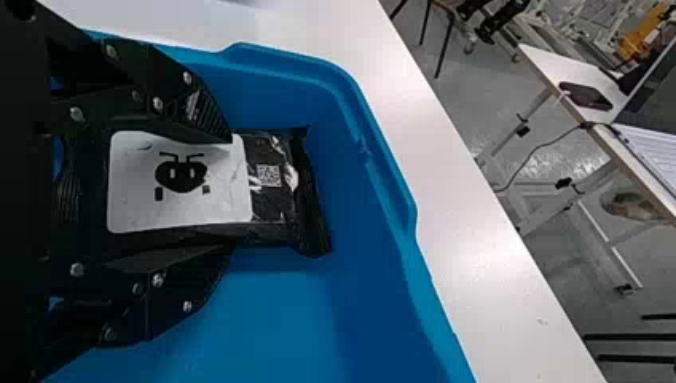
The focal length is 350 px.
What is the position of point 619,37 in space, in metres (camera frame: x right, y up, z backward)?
(3.927, 2.171, -4.889)

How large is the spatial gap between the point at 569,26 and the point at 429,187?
483.6 cm

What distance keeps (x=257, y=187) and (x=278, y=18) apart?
0.898 ft

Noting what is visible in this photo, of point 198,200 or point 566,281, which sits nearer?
point 198,200

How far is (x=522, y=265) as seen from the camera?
0.977 ft

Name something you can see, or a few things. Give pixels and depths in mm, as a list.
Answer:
- crinkly black pouch (184,185): 170 mm

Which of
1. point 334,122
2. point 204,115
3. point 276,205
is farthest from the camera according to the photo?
point 334,122

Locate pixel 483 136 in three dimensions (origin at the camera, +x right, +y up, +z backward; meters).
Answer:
(0.815, 0.311, -2.004)

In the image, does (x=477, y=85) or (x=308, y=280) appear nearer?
(x=308, y=280)

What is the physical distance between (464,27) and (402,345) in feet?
10.155

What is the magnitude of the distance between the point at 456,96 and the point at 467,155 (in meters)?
1.979

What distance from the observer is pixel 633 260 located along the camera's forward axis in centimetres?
183.8

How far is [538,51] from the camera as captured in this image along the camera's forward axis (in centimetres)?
97.0

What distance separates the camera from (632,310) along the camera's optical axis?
5.182 feet

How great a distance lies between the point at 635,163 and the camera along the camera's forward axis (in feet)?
2.326

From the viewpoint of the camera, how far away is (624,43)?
15.860 feet

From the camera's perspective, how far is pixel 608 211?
1.110m

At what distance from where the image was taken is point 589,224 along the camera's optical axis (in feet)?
5.791
